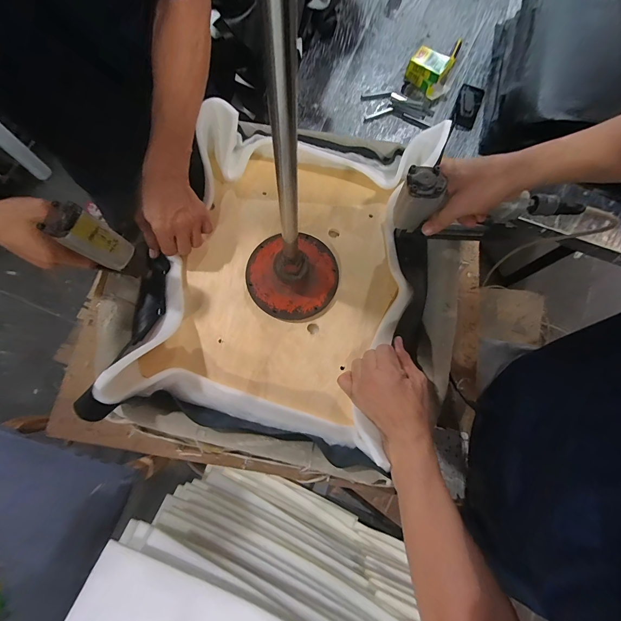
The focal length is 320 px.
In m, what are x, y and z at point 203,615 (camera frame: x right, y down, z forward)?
(-0.177, 0.504, 0.525)

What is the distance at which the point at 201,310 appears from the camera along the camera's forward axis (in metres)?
0.496

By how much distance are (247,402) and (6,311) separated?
1784 millimetres

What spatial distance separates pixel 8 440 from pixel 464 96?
1.666m

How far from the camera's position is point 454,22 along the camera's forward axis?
3.757 feet

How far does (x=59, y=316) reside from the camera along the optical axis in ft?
5.206

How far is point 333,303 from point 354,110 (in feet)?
2.742

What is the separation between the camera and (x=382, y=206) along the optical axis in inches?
22.00

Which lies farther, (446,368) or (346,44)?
(346,44)

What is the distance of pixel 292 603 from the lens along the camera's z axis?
0.587 meters

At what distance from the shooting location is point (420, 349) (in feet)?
1.693

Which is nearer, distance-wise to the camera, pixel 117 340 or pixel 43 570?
pixel 117 340

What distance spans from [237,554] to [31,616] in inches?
19.08

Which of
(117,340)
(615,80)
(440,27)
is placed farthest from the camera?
(440,27)

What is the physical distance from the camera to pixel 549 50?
950mm

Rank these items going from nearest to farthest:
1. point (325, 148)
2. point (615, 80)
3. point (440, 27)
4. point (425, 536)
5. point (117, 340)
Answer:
1. point (425, 536)
2. point (117, 340)
3. point (325, 148)
4. point (615, 80)
5. point (440, 27)

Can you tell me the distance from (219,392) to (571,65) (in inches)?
52.75

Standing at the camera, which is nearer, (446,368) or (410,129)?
(446,368)

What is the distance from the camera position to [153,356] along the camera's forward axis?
488 millimetres

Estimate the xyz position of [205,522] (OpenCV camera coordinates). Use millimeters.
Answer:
(-240, 482, 724)

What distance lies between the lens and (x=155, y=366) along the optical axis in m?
0.483

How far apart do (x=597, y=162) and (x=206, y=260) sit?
503 mm

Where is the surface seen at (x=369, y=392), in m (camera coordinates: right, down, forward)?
(0.077, 0.107, 0.416)
